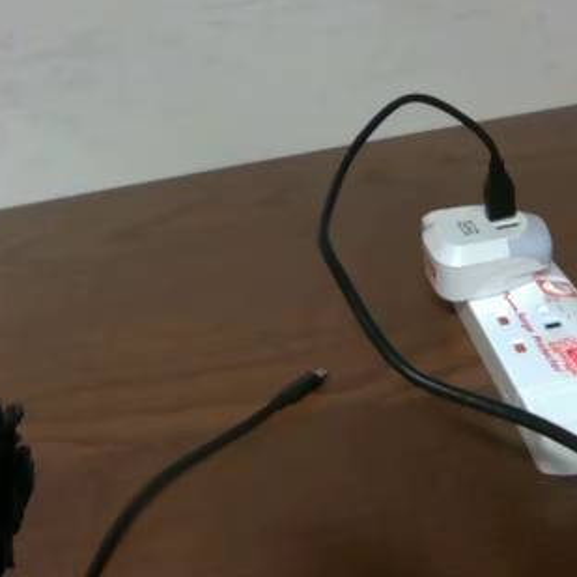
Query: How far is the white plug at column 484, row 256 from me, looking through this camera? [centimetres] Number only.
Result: 33.0
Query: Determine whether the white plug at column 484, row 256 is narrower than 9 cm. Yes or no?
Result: Yes.
